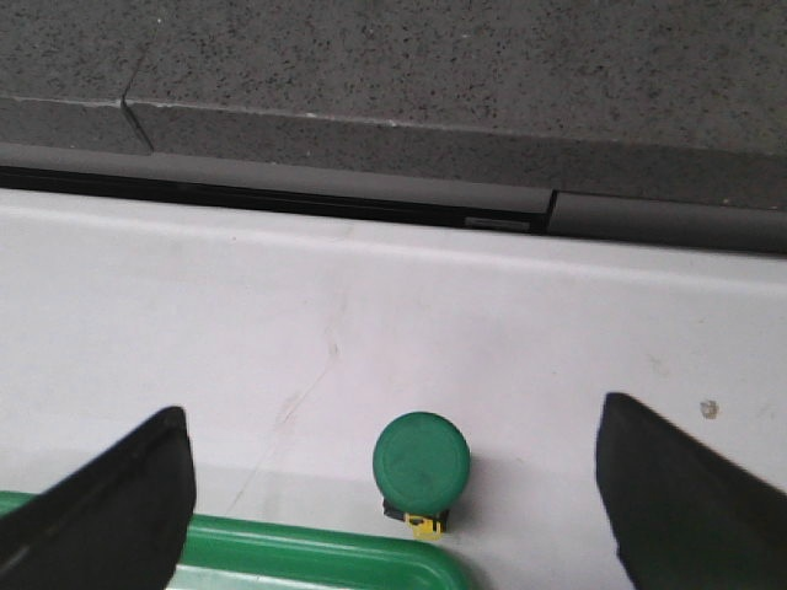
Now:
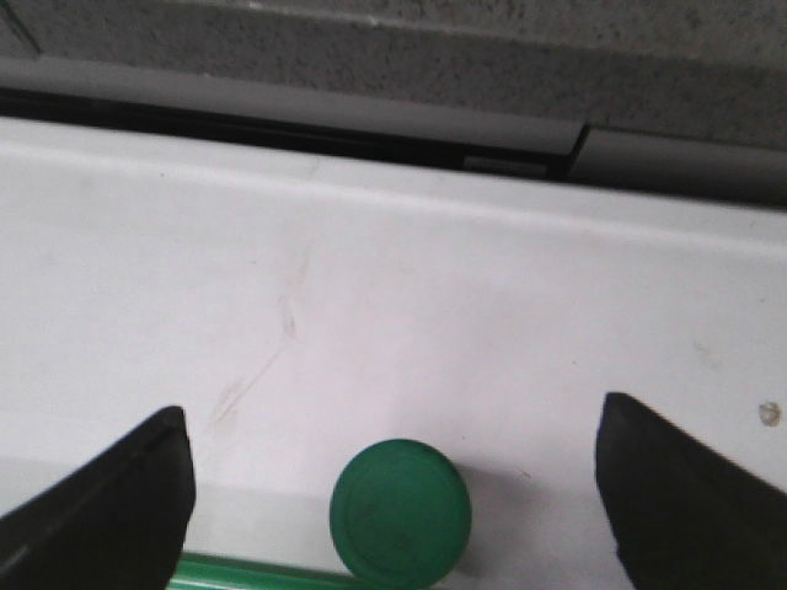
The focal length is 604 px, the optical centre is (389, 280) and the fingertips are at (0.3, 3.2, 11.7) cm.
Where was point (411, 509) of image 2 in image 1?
[429, 457]
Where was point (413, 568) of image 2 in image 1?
[431, 495]
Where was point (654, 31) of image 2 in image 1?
[588, 123]
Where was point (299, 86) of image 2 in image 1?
[340, 169]
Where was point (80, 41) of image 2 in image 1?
[184, 141]
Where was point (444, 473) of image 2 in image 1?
[451, 433]
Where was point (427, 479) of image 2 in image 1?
[439, 436]
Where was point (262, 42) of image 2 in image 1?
[315, 139]
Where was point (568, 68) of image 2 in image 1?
[530, 150]
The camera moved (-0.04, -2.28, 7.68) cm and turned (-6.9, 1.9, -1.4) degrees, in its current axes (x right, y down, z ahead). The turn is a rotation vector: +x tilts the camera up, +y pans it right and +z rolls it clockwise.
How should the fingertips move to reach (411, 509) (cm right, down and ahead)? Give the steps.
In image 1: (429, 457)
Lens distortion: small
With the camera's turn undone = (429, 457) rotated by (6.9, -1.9, 1.4) degrees = (405, 381)
Shift in y = 381 - 509 = -128 px
Pixels from centre = 381 - 280 = 101 px
Depth = (focal length · move down - pixels from centre · move ahead) / shift = (604 · (-2.28) - 101 · 7.68) / (-128) = (-1377.12 - 775.68) / (-128) = -2152.8 / (-128) = 16.8 cm
Right of the camera = (x - centre x) · depth / focal length = (411 - 389) · 16.8 / 604 = 0.6 cm
Down from the camera = (y - centre y) · depth / focal length = (509 - 280) · 16.8 / 604 = 6.4 cm
From the fingertips = (right, down, depth) - fingertips = (0.6, 6.4, 16.8) - (0.3, 3.2, 11.7) = (0.3, 3.2, 5.1) cm
If I closed now, would that point be between the fingertips? no
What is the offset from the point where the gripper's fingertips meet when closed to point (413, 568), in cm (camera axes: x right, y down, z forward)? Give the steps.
In image 1: (431, 495)
Lens distortion: small
With the camera's turn undone = (431, 495) rotated by (6.9, -1.9, 1.4) degrees = (406, 416)
Shift in y = 416 - 568 = -152 px
Pixels from centre = 416 - 280 = 136 px
Depth = (focal length · move down - pixels from centre · move ahead) / shift = (604 · (-2.28) - 136 · 7.68) / (-152) = (-1377.12 - 1044.48) / (-152) = -2421.6 / (-152) = 15.9 cm
Right of the camera = (x - centre x) · depth / focal length = (413 - 389) · 15.9 / 604 = 0.6 cm
Down from the camera = (y - centre y) · depth / focal length = (568 - 280) · 15.9 / 604 = 7.6 cm
From the fingertips = (right, down, depth) - fingertips = (0.6, 7.6, 15.9) - (0.3, 3.2, 11.7) = (0.3, 4.4, 4.2) cm
If I closed now, would that point be between the fingertips? no
